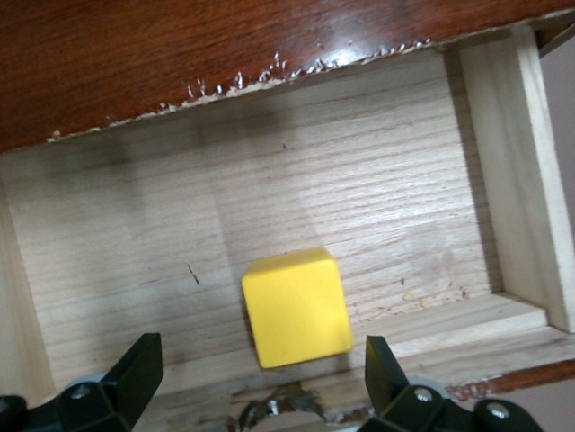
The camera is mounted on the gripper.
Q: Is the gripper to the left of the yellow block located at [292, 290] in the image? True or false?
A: True
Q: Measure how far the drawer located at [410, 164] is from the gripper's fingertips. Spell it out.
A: Fourteen centimetres
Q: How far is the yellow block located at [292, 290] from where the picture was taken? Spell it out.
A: Eighteen centimetres
